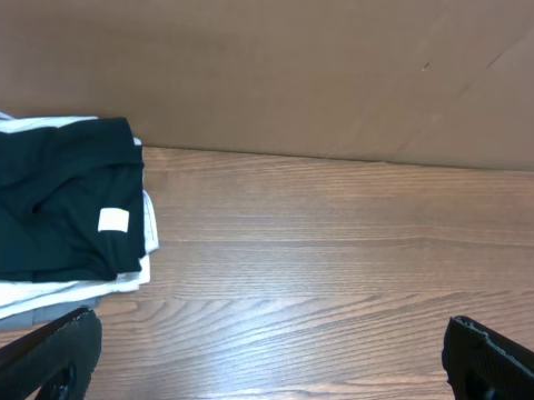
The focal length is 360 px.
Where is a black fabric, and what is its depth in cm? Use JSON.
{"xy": [36, 178], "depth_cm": 41.9}
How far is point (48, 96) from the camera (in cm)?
47.0
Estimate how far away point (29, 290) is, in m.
0.414
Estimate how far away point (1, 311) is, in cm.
41.6
